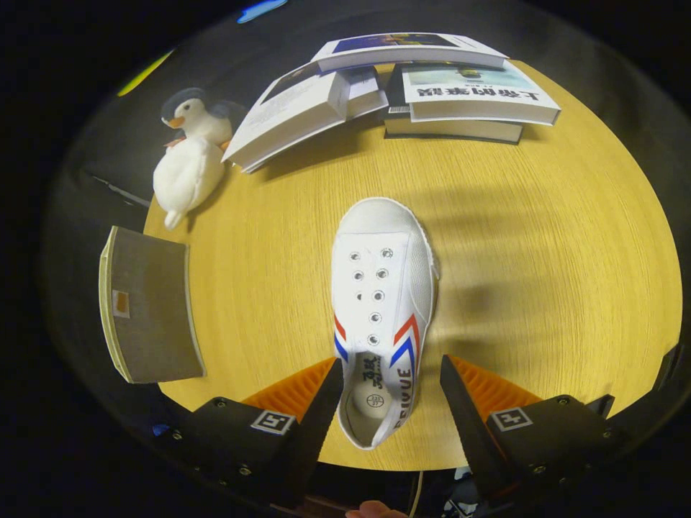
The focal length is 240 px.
Q: Checking: how far is the round wooden table at [558, 273] from my camera right now (cm)?
A: 14.7 centimetres
Q: The white shoe at [382, 302] is how far from the camera (cm)?
A: 15.1 centimetres
Q: Could you estimate how far the spot at pixel [389, 239] is from the camera (cm)?
A: 15.9 centimetres
Q: What is the true 3D distance from the spot at pixel [469, 101] to the round wooden table at [558, 273] (cm)?
A: 20.4 centimetres
Q: Which has the lower depth value, the spot at pixel [356, 240] or the spot at pixel [513, 417]?
A: the spot at pixel [513, 417]
Q: The spot at pixel [469, 101] and the spot at pixel [230, 252]: which of them is farther from the lens?
A: the spot at pixel [230, 252]
Q: If I drew a straight line from the spot at pixel [534, 293] to the white shoe at [382, 302], how long would it be (cm)?
A: 13.8 centimetres
